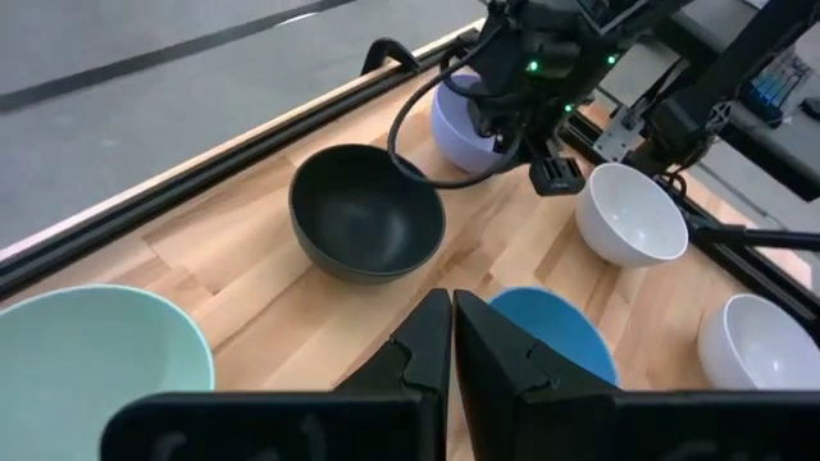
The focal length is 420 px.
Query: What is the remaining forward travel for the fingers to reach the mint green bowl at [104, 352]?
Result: approx. 6 in
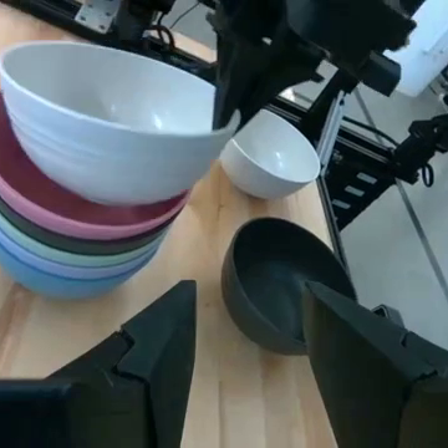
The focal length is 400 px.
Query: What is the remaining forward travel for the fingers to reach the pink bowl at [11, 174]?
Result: approx. 6 in
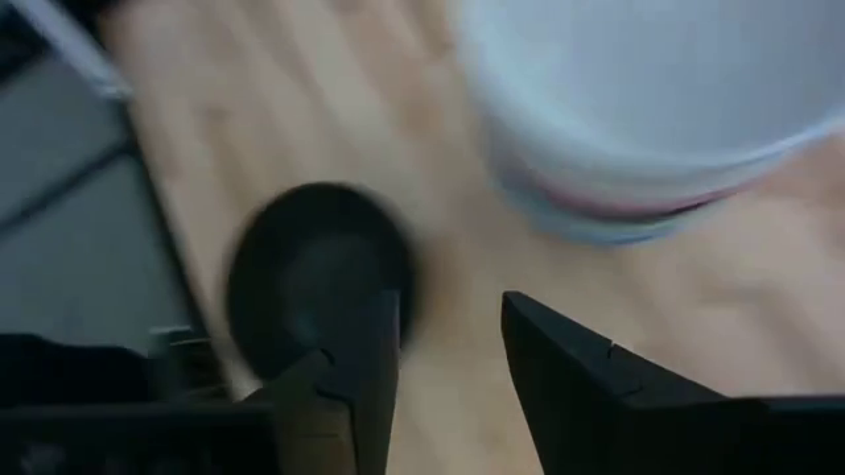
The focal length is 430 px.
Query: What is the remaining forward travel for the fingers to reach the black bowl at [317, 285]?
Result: approx. 8 in
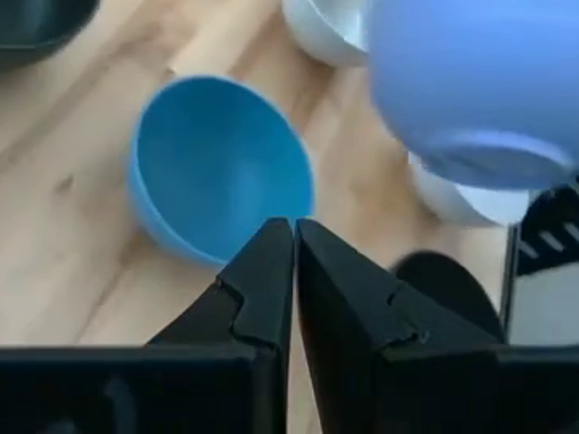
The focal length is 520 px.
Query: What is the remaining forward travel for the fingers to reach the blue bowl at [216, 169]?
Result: approx. 12 in
